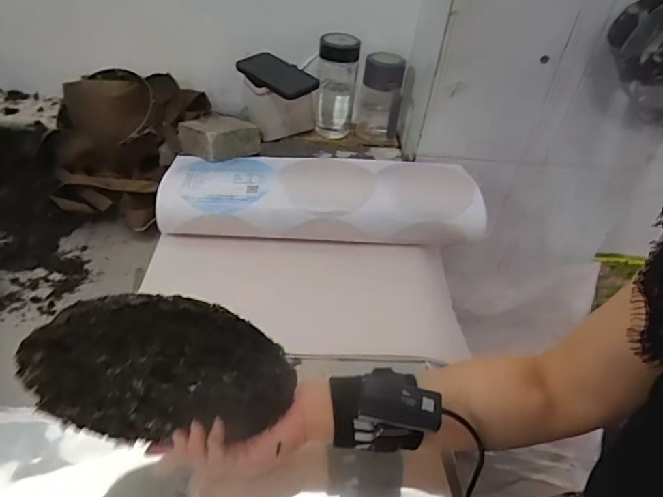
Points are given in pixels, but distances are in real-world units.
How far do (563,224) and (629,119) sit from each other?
0.794ft

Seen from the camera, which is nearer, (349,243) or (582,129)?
(349,243)

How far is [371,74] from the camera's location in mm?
889

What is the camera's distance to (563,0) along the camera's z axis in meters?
0.741

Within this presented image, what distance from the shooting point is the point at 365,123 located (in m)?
0.977

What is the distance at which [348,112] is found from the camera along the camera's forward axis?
0.987m

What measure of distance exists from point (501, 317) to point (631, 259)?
62.7 cm

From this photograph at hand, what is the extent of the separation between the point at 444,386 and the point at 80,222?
1.928 ft

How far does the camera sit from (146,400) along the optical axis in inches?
14.98

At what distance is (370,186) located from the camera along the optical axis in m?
0.740

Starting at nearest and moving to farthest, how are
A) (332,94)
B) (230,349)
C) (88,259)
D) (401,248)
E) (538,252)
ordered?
(230,349), (88,259), (401,248), (332,94), (538,252)

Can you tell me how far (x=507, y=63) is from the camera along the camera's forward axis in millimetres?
804

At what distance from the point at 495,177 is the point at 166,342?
28.46 inches

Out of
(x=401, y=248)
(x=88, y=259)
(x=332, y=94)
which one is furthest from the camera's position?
(x=332, y=94)

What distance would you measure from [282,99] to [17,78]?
21.17 inches

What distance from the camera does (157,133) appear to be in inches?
32.57

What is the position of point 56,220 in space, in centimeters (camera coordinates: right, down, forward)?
(-41.5, -4.3, 70.4)

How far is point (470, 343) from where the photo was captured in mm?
862

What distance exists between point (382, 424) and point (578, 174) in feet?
2.346

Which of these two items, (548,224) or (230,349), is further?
(548,224)

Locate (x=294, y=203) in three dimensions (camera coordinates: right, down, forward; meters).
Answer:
(-0.056, -0.069, 0.705)

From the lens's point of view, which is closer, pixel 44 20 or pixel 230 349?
pixel 230 349

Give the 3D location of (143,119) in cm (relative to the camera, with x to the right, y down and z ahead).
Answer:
(-32.8, -22.5, 81.3)
